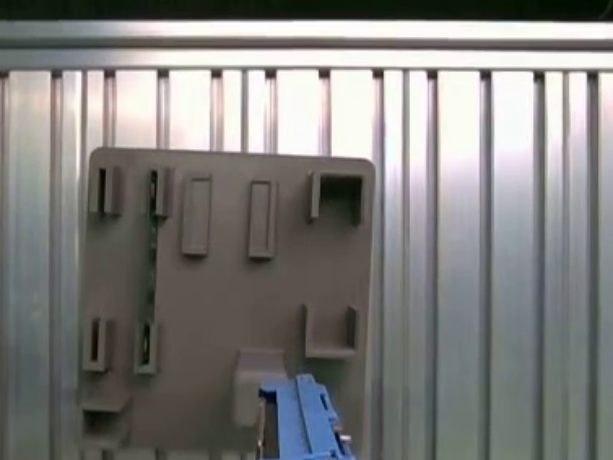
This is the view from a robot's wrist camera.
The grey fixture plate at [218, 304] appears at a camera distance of 45.7 centimetres.
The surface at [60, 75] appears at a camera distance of 46.9 centimetres.
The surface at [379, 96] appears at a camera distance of 48.6 centimetres.
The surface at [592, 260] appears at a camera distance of 48.7 centimetres.
